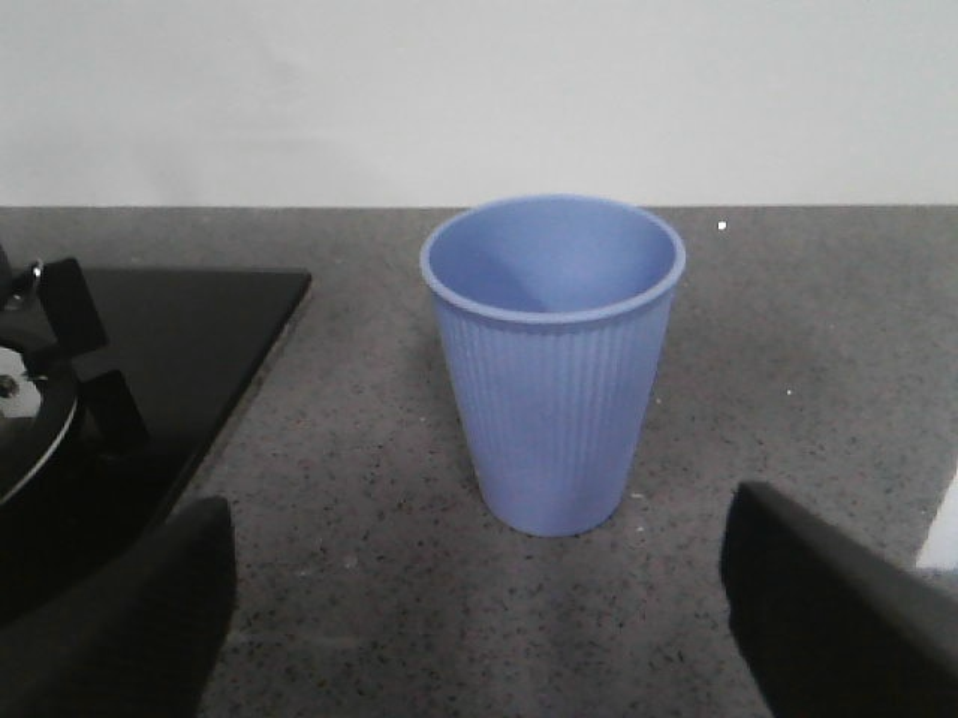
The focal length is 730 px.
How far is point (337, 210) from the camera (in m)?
0.520
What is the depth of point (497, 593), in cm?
25.4
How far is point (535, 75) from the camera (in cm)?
48.0
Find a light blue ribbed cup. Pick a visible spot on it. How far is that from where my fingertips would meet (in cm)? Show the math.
Where the fingertips would meet: pixel (489, 542), depth ~ 11.7 cm
Light blue ribbed cup: pixel (554, 284), depth ~ 27.9 cm
Forward = object depth - fingertip depth = 27.9 - 11.7 = 16.2 cm
Right of the fingertips ~ 2.6 cm
Down from the fingertips ~ -5.4 cm
Total distance = sqrt(forward**2 + right**2 + down**2) = sqrt(16.2**2 + 2.6**2 + (-5.4)**2) = 17.3 cm
